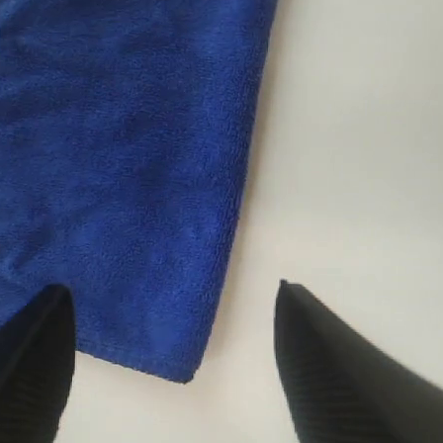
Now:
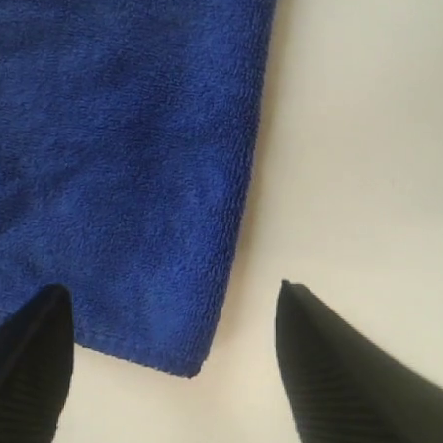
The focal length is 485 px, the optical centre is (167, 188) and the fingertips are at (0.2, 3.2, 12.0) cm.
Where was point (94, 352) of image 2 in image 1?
[104, 362]
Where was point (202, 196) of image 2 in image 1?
[198, 232]
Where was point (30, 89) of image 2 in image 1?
[59, 141]
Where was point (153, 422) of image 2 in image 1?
[153, 424]
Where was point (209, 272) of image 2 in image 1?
[202, 295]
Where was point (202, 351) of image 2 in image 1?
[195, 361]
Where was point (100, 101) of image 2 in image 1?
[117, 152]
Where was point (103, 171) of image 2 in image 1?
[117, 209]
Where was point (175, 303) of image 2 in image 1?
[174, 321]
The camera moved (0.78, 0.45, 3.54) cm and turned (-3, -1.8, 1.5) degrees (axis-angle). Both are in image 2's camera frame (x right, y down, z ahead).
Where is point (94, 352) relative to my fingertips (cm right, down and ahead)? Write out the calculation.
Match in image 1: (104, 362)
Lens distortion: small
With the camera's turn undone = (104, 362) rotated by (3, 1.8, -1.5) degrees = (125, 335)
Shift in x = 125 - 94 = 31 px
Pixels from centre = 125 - 167 = -42 px
Depth = (focal length · move right - pixels from centre · move ahead) / shift = (485 · 0.78 - (-42) · 3.54) / 31 = (378.3 - (-148.68)) / 31 = 526.98 / 31 = 17.0 cm
Right of the camera = (x - centre x) · depth / focal length = (94 - 167) · 17.0 / 485 = -2.6 cm
Down from the camera = (y - centre y) · depth / focal length = (352 - 188) · 17.0 / 485 = 5.7 cm
From the fingertips = (right, down, depth) - fingertips = (-2.6, 5.7, 17.0) - (0.2, 3.2, 12.0) = (-2.8, 2.5, 5.0) cm
Between the fingers? no
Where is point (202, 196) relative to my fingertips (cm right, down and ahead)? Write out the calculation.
Match in image 1: (198, 232)
Lens distortion: small, but the point shifts too little to triangulate reliably
Depth by eye ≈ 16.3 cm
Right of the camera = (x - centre x) · depth / focal length = (202 - 167) · 16.3 / 485 = 1.2 cm
Down from the camera = (y - centre y) · depth / focal length = (196 - 188) · 16.3 / 485 = 0.3 cm
From the fingertips = (right, down, depth) - fingertips = (1.2, 0.3, 16.3) - (0.2, 3.2, 12.0) = (1.0, -2.9, 4.3) cm
Between the fingers? no
